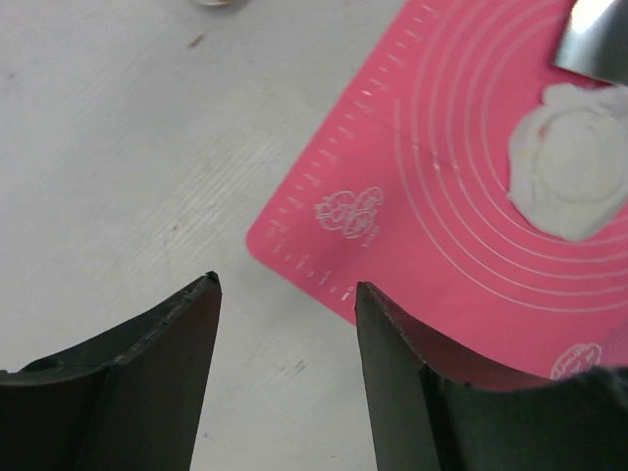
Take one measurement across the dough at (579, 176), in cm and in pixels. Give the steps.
Actual size ≈ 10.2 cm
Endpoints: (576, 241), (584, 89)
Apparent size = sqrt((584 - 576)^2 + (241 - 89)^2) = 152 px
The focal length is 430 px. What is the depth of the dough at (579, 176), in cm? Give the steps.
Depth = focal length * actual size / apparent size = 430 * 10.2 / 152 = 28.9 cm
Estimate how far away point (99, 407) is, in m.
0.065
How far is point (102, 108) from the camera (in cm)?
28.0
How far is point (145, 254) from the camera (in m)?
0.291
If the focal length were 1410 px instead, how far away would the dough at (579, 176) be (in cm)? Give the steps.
Depth = focal length * actual size / apparent size = 1410 * 10.2 / 152 = 94.6 cm
